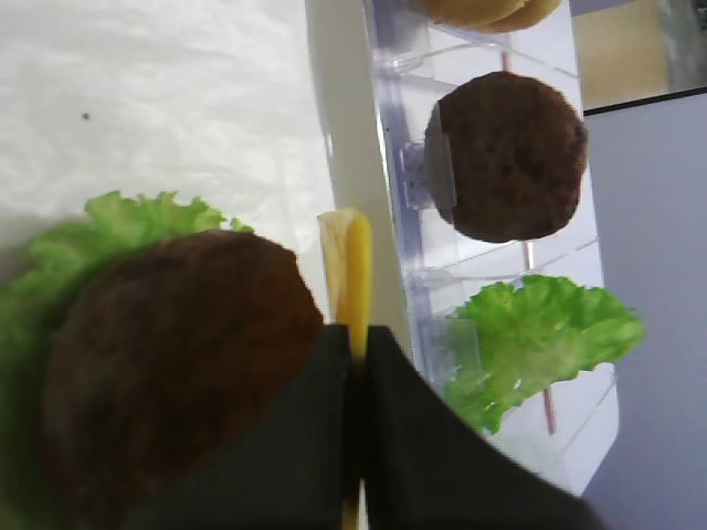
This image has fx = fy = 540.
How far is the surface at (569, 477) from the surface at (44, 32)?
a: 49.0 centimeters b: 84.2 centimeters c: 144.5 centimeters d: 247.9 centimeters
a
How far is the surface at (255, 126) from the surface at (73, 207)?
a: 8.0 centimeters b: 15.5 centimeters
a
How far is the surface at (593, 265) from the surface at (509, 42)?
a: 26.2 centimeters b: 39.6 centimeters
a
Which is the more faraway one, the surface at (509, 42) or the surface at (44, 32)?
a: the surface at (509, 42) b: the surface at (44, 32)
a
I'm trying to tell which is farther from the camera, the surface at (73, 207) or the surface at (255, 126).
a: the surface at (73, 207) b: the surface at (255, 126)
b
Quick one: depth of the surface at (593, 265)?
a: 34.5 centimeters b: 12.6 centimeters c: 57.1 centimeters d: 20.8 centimeters
c
Is the surface at (569, 477) nearer to the point the photo was taken from than the surface at (7, 186)?
a: No b: Yes
a
